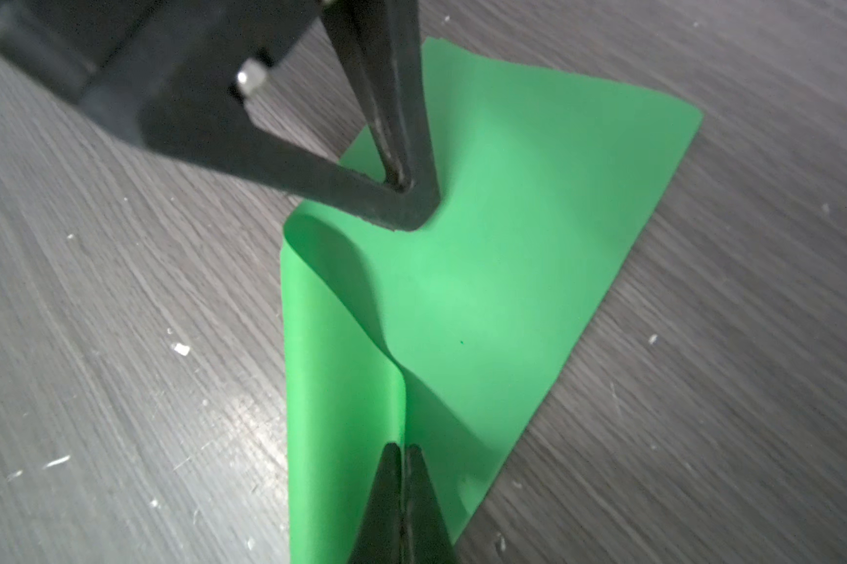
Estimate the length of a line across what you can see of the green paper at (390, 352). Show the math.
True size ~ 16.4 cm
Edges: (291, 524), (554, 71)
Apparent size = sqrt((554 - 291)**2 + (524 - 71)**2) = 524 px
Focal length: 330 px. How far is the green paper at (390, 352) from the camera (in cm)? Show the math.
Depth = focal length * true size / apparent size = 330 * 16.4 / 524 = 10.3 cm
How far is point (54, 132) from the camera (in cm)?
15.0
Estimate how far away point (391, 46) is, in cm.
6.8
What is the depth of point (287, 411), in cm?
10.7
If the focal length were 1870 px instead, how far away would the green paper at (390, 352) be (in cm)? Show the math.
Depth = focal length * true size / apparent size = 1870 * 16.4 / 524 = 58.5 cm
